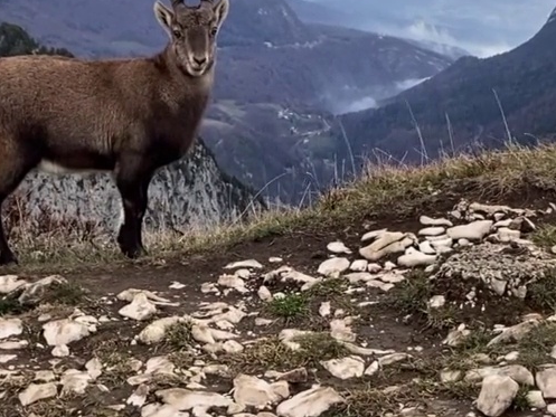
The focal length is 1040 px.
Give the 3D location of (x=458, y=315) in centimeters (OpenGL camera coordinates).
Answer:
(118, -71, -705)

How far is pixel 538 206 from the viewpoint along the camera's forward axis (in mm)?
9091

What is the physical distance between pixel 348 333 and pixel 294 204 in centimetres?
622

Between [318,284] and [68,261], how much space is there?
9.94ft

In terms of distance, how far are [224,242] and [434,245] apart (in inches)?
82.1

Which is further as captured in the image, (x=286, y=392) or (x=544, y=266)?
(x=544, y=266)

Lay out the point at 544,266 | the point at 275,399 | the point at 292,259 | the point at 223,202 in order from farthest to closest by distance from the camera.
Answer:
1. the point at 223,202
2. the point at 292,259
3. the point at 544,266
4. the point at 275,399

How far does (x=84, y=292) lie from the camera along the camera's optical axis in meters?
7.76

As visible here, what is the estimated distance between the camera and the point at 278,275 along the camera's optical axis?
26.8 feet

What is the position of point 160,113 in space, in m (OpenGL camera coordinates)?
(-1.20, 0.97, -10.51)

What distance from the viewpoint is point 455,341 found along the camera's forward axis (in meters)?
6.66

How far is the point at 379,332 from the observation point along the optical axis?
23.1 feet

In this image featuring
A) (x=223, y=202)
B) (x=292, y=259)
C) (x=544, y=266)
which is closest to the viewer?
(x=544, y=266)

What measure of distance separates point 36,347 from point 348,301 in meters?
2.23

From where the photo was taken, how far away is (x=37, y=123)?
1028 centimetres

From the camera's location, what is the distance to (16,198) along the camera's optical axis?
1379cm

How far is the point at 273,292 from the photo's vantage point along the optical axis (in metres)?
7.96

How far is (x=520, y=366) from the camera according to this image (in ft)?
19.9

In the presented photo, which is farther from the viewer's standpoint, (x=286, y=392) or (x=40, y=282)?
(x=40, y=282)

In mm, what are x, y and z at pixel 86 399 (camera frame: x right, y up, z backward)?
(-1119, -1116, -6086)

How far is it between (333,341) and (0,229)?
189 inches

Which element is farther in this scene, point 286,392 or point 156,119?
point 156,119

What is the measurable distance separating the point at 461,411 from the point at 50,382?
7.93 ft
